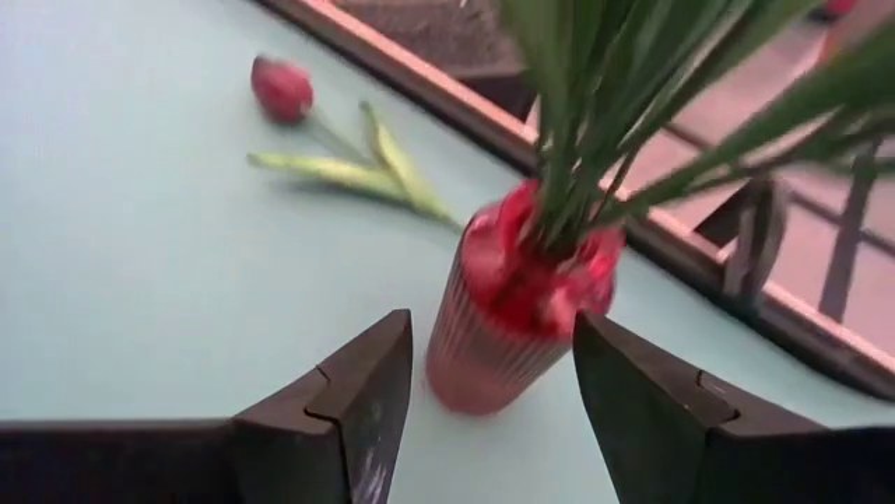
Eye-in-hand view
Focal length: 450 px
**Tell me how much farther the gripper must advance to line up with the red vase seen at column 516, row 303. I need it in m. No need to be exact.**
0.02

